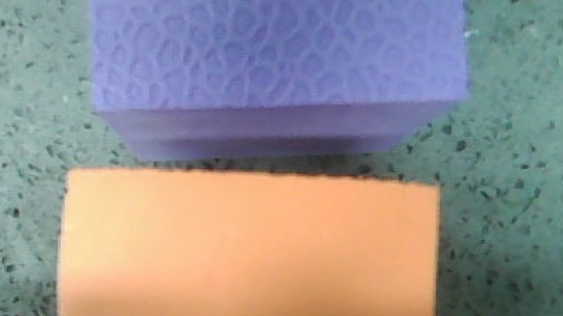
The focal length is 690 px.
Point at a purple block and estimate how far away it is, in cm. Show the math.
Position in the image: (258, 28)
Edge pixels: (92, 32), (462, 32)
Apparent span = 462 - 92 = 370 px
Physical span ~ 5.9 cm
Distance from the camera = focal length * physical span / apparent span = 690 * 5.9 / 370 = 11.0 cm
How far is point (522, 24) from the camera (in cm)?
17.3
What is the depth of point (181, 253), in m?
0.102
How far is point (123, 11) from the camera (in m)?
0.112
